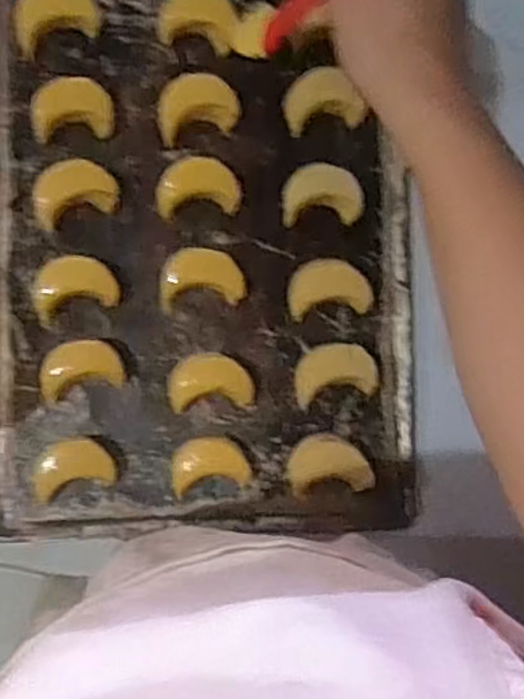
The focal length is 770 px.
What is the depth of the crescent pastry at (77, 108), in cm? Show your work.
Edge pixels: (30, 109), (114, 109)
True size ~ 6.3 cm
Apparent size = 114 - 30 = 84 px
Depth = focal length * true size / apparent size = 770 * 6.3 / 84 = 57.8 cm
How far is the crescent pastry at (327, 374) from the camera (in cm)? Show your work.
Edge pixels: (294, 376), (379, 376)
True size ~ 6.5 cm
Apparent size = 379 - 294 = 85 px
Depth = focal length * true size / apparent size = 770 * 6.5 / 85 = 58.9 cm
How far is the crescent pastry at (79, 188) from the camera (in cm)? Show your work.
Edge pixels: (33, 208), (117, 181)
True size ~ 6.6 cm
Apparent size = sqrt((117 - 33)**2 + (208 - 181)**2) = 88 px
Depth = focal length * true size / apparent size = 770 * 6.6 / 88 = 57.8 cm
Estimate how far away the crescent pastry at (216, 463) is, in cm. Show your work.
Edge pixels: (171, 468), (251, 468)
True size ~ 6.0 cm
Apparent size = 251 - 171 = 80 px
Depth = focal length * true size / apparent size = 770 * 6.0 / 80 = 57.8 cm
